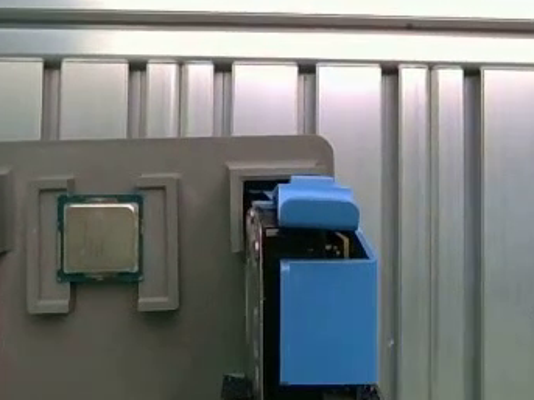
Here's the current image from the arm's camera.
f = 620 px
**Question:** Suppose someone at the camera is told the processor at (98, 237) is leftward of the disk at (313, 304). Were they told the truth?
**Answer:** Yes

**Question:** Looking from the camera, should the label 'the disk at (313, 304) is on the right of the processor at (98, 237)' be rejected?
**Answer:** No

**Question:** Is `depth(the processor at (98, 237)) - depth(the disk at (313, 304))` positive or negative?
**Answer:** Positive

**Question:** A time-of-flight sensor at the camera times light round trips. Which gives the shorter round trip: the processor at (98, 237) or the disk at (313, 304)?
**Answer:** The disk

